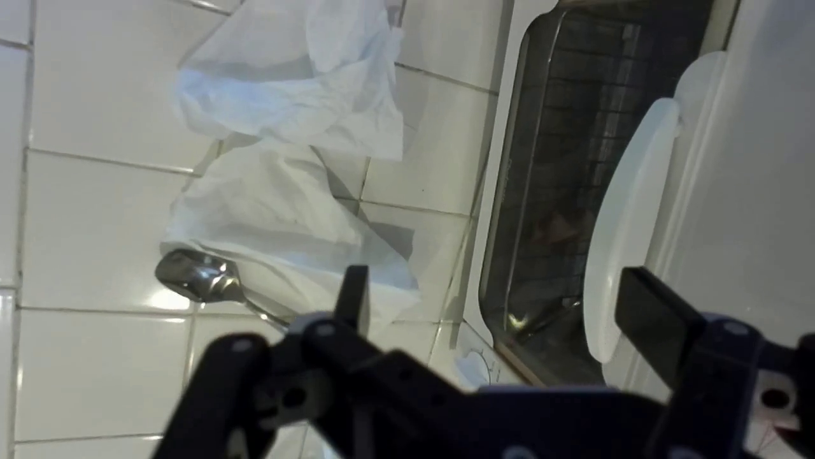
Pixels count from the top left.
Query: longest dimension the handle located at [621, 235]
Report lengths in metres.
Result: About 0.14 meters
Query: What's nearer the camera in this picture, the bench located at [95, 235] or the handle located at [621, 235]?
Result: The handle
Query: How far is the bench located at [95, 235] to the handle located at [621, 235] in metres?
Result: About 0.34 meters
